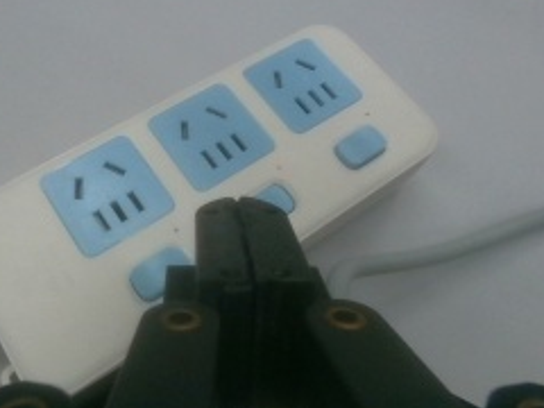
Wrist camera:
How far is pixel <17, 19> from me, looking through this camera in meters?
0.213 metres

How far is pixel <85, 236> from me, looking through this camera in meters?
0.149 metres

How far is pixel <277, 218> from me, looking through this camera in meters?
0.105 metres

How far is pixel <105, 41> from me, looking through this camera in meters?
0.217 metres

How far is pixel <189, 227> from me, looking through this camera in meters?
0.157 metres

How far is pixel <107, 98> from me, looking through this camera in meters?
0.205 metres

